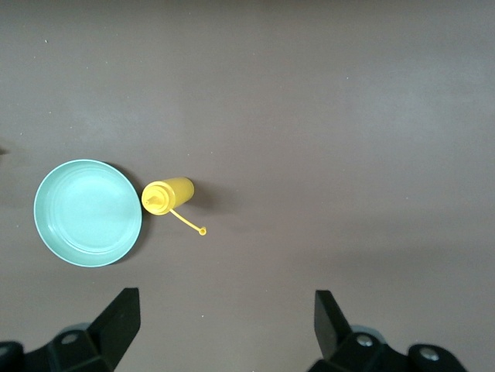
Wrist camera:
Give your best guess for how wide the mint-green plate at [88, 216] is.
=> About 0.197 m
